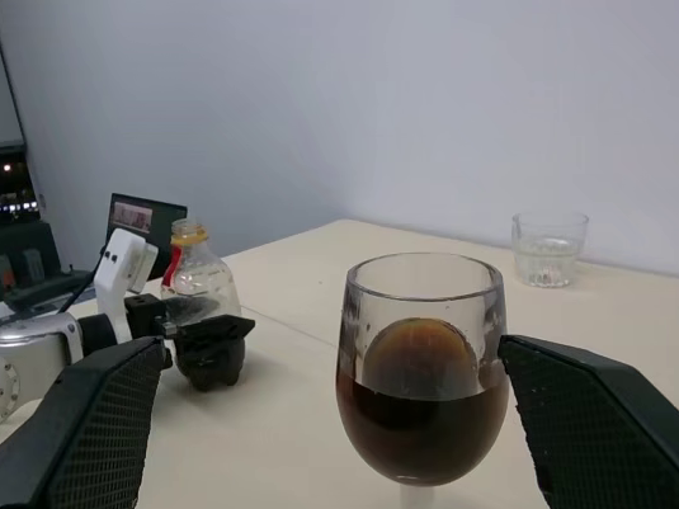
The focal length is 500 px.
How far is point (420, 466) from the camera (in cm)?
18.7
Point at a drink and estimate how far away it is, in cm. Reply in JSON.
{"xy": [421, 419], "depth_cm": 17.7}
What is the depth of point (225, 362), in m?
0.430
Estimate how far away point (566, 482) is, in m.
0.079
